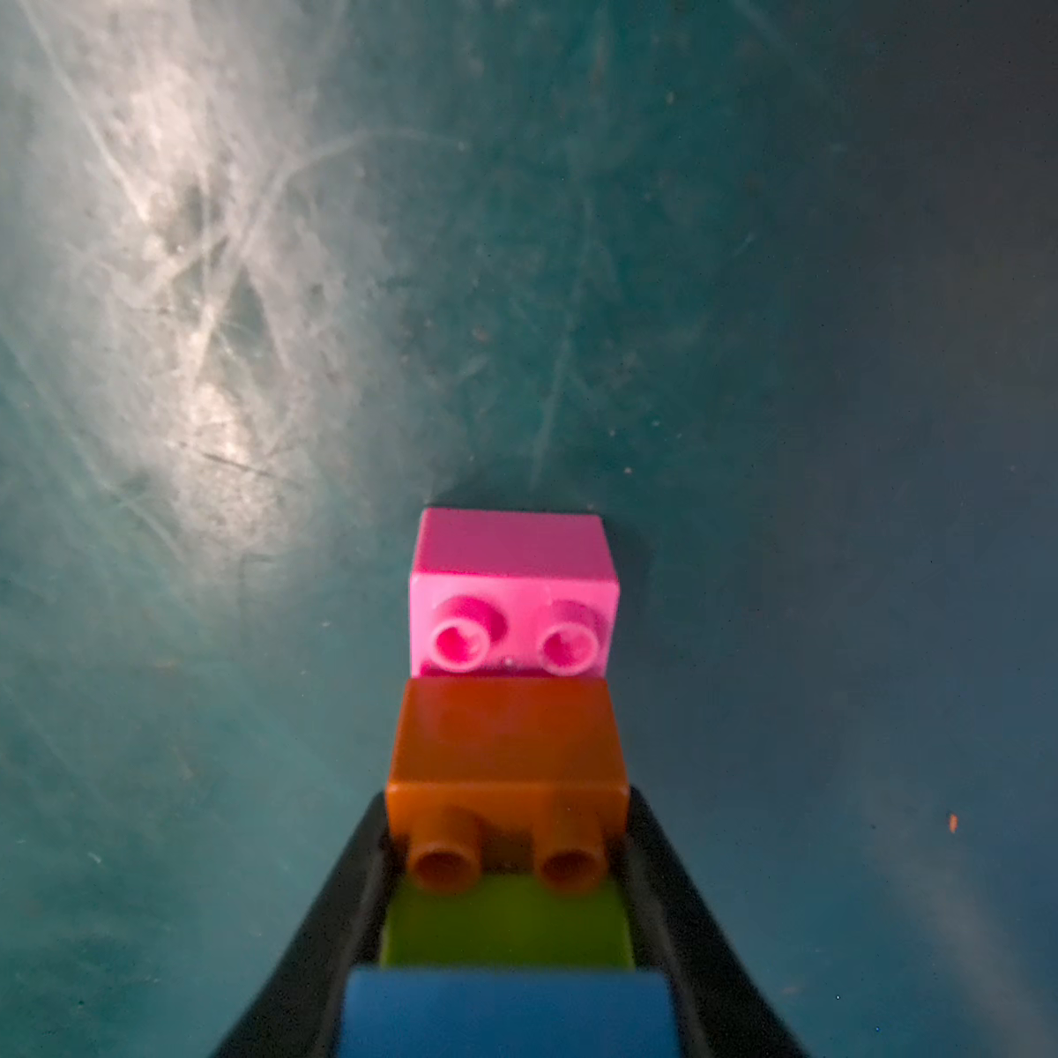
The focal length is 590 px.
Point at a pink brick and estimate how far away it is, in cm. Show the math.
Position in the image: (515, 586)
Endpoints: (409, 592), (618, 592)
Size in pixels = 618 - 409 = 209 px
Actual size: about 3.1 cm
Depth = focal length * actual size / size in pixels = 590 * 3.1 / 209 = 8.8 cm
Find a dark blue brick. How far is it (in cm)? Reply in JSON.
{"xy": [505, 1013], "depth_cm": 5.7}
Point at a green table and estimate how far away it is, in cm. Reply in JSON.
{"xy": [16, 458], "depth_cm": 10.0}
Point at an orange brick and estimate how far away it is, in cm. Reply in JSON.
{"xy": [505, 750], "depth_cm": 8.1}
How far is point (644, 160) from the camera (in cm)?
8.0
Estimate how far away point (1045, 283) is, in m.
0.088
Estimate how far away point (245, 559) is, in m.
0.108
